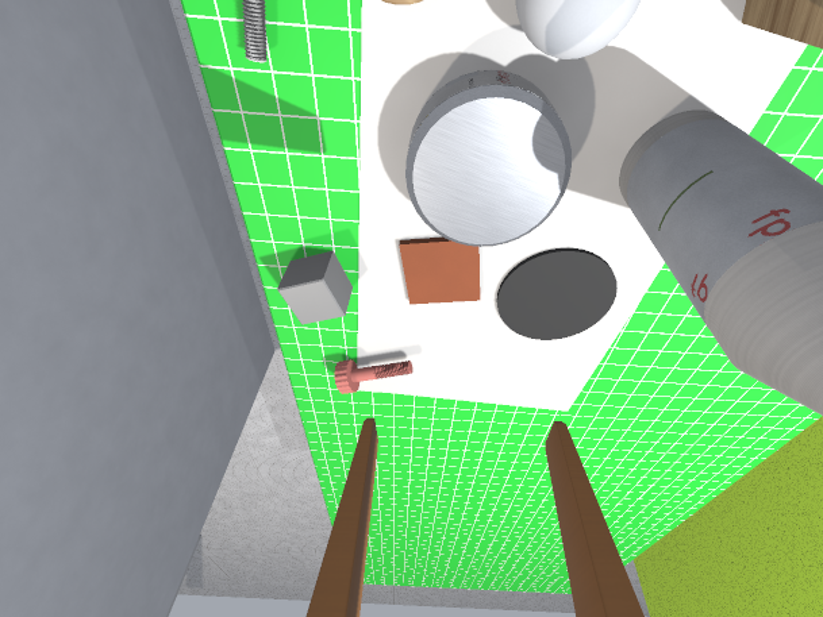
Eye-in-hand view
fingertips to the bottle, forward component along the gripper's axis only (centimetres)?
5.1

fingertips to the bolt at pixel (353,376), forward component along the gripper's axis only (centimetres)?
14.9

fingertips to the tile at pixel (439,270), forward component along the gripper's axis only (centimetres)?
16.2

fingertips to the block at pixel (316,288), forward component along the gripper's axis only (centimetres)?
13.6

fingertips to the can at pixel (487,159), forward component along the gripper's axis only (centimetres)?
13.4

